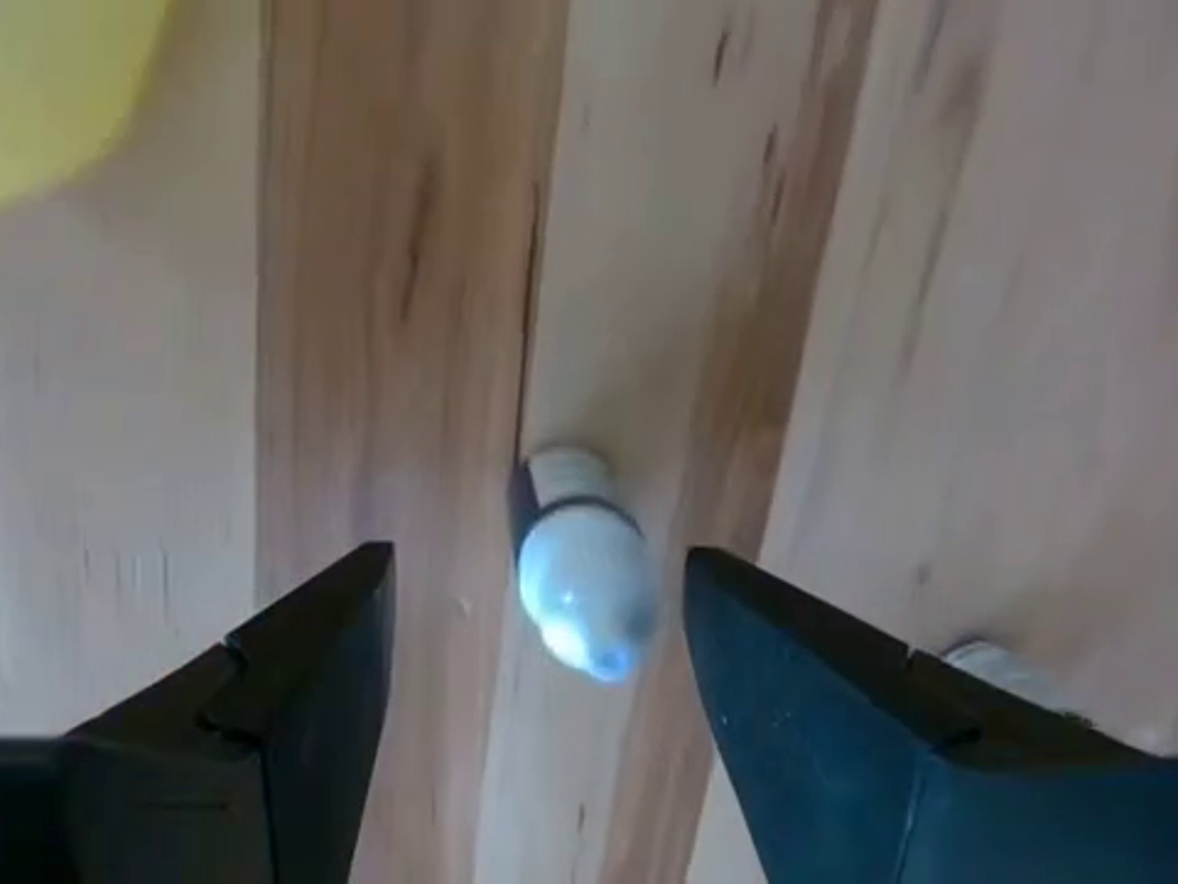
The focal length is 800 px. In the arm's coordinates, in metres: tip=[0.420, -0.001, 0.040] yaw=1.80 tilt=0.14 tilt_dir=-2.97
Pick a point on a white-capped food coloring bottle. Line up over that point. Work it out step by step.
White-capped food coloring bottle: at (577, 563)
Spot straight below the gripper: (555, 589)
Offset right in the image ≈ 0.002 m
Offset up in the image ≈ 0.008 m
Image right, in the arm's axes = (cos(yaw), sin(yaw)) = (cos(1.80), sin(1.80)) = (-0.227, 0.974)
Image up, in the arm's axes = (-sin(yaw), cos(yaw)) = (-0.974, -0.227)
Move = offset right × image right + offset up × image up = 0.002 × (-0.227, 0.974) + 0.008 × (-0.974, -0.227) = (-0.008, 0.000) m
Goal = tip + move = (0.420, -0.001) + (-0.008, 0.000) = (0.412, -0.001) m
Length of the move = √((-0.008)² + 0.000²) = 0.008 m
Lined up before moving (within 0.02 m)? 0.008 < 0.02, so yes
